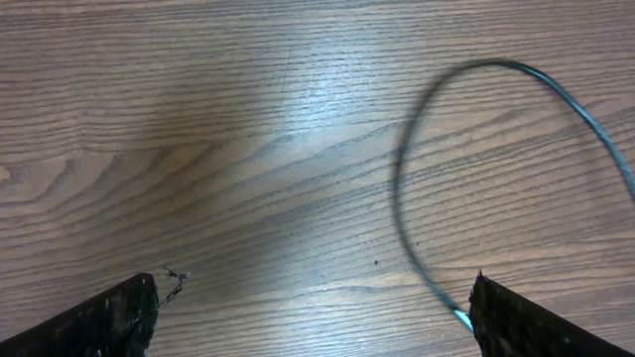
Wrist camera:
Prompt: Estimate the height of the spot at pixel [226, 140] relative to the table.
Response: about 0.0cm

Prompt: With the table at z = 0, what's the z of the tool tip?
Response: about 14.7cm

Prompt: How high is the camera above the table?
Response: about 23.4cm

